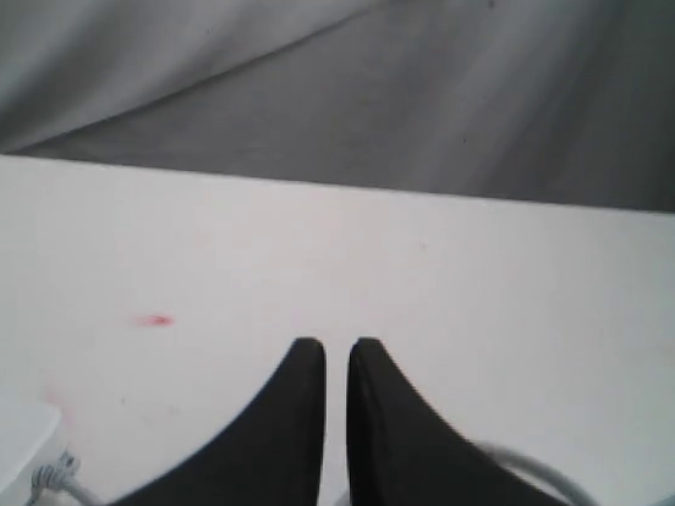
Estimate the distance between the camera and the spot at pixel (391,275). I need it in m. Leave out the unit.
0.542
Are the camera and the spot at pixel (223,125) separated by more than 0.63m?
Yes.
Looking from the camera, how much further away is the spot at pixel (54,91) than the spot at pixel (237,504) (m)? Leave out the unit.
1.149
From where this photo was taken, how far away is the spot at pixel (532,245) (m)? Leave out the unit.
0.603
Compute the depth of the spot at pixel (435,65) in camera coordinates. I need it in m. Leave out the unit.
1.131
At what distance from the camera does the spot at pixel (318,59) appear (m)? Leave out the unit.
1.142
Can you measure the spot at pixel (223,125) to the spot at pixel (54,91) (m)? Leave out the unit.
0.343
